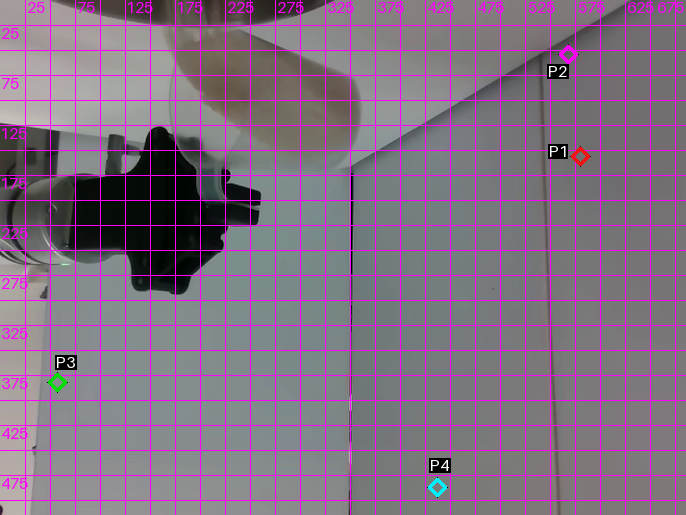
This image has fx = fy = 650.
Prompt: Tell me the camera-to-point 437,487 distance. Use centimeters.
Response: 71.5

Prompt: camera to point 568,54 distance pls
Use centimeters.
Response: 58.8

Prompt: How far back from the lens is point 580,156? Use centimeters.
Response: 56.6

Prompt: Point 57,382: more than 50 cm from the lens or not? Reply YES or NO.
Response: YES

